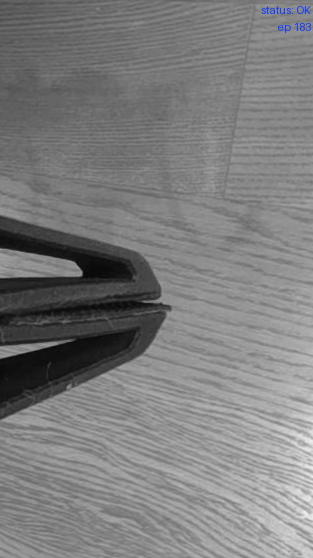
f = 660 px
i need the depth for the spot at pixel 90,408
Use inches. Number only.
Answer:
17.7
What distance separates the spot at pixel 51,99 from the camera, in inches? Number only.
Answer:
18.1
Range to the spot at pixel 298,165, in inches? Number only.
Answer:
16.0
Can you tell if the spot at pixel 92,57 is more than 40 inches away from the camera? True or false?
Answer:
false
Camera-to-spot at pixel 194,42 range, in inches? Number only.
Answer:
16.8
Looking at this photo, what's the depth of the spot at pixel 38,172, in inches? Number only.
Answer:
18.2
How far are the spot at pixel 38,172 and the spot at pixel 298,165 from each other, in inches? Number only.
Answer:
7.0
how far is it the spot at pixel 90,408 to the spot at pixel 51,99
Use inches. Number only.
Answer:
8.5
